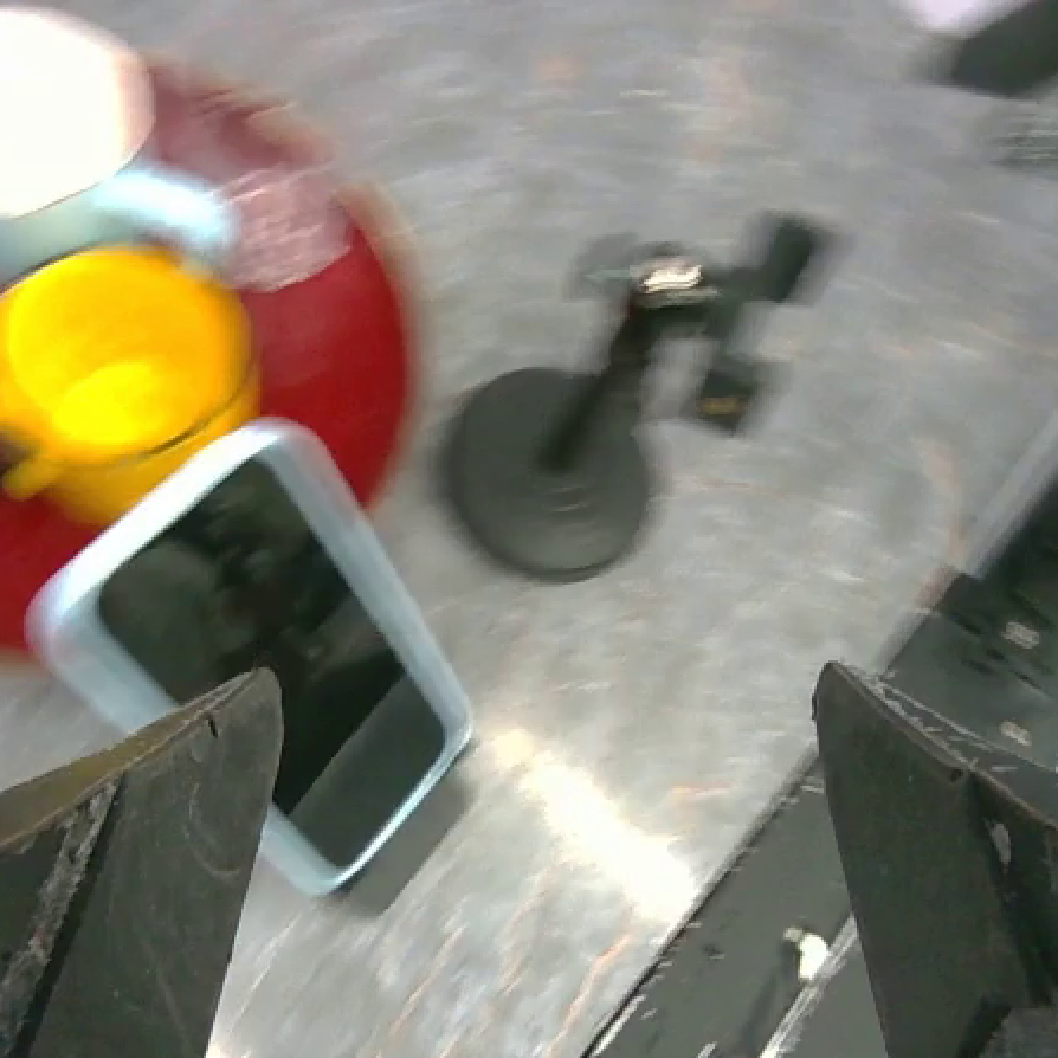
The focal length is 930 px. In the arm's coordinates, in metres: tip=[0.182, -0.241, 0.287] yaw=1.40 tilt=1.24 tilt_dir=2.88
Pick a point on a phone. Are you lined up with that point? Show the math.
Phone: at (247, 566)
Where the gripper would land if lowered straight down: (420, 807)
Error right in the image ≈ -0.057 m
Error up in the image ≈ 0.051 m
Image right, in the arm's axes = (cos(yaw), sin(yaw)) = (cos(1.40), sin(1.40)) = (0.170, 0.985)
Image up, in the arm's axes = (-sin(yaw), cos(yaw)) = (-0.985, 0.170)
Move = error right × image right + error up × image up = -0.057 × (0.170, 0.985) + 0.051 × (-0.985, 0.170) = (-0.060, -0.047) m
Target = tip + move = (0.182, -0.241) + (-0.060, -0.047) = (0.122, -0.288) m
Distance to move = √((-0.060)² + (-0.047)²) = 0.076 m
Lined up (within 0.02 m)? 0.076 ≥ 0.02, so no
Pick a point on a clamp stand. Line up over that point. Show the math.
Clamp stand: at (547, 467)
Where the gripper would land if lowered straight down: (420, 807)
Error right in the image ≈ 0.061 m
Error up in the image ≈ 0.167 m
Image right, in the arm's axes = (cos(yaw), sin(yaw)) = (cos(1.40), sin(1.40)) = (0.170, 0.985)
Image up, in the arm's axes = (-sin(yaw), cos(yaw)) = (-0.985, 0.170)
Move = error right × image right + error up × image up = 0.061 × (0.170, 0.985) + 0.167 × (-0.985, 0.170) = (-0.154, 0.088) m
Target = tip + move = (0.182, -0.241) + (-0.154, 0.088) = (0.028, -0.153) m
Distance to move = √((-0.154)² + 0.088²) = 0.177 m
Lined up before the move (within 0.02 m)? 0.177 ≥ 0.02, so no
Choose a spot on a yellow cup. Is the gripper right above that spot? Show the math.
Yellow cup: at (110, 365)
Where the gripper would land if lowered straight down: (420, 807)
Error right in the image ≈ -0.139 m
Error up in the image ≈ 0.188 m
Image right, in the arm's axes = (cos(yaw), sin(yaw)) = (cos(1.40), sin(1.40)) = (0.170, 0.985)
Image up, in the arm's axes = (-sin(yaw), cos(yaw)) = (-0.985, 0.170)
Move = error right × image right + error up × image up = -0.139 × (0.170, 0.985) + 0.188 × (-0.985, 0.170) = (-0.209, -0.105) m
Target = tip + move = (0.182, -0.241) + (-0.209, -0.105) = (-0.027, -0.346) m
Distance to move = √((-0.209)² + (-0.105)²) = 0.234 m
Lined up (within 0.02 m)? 0.234 ≥ 0.02, so no
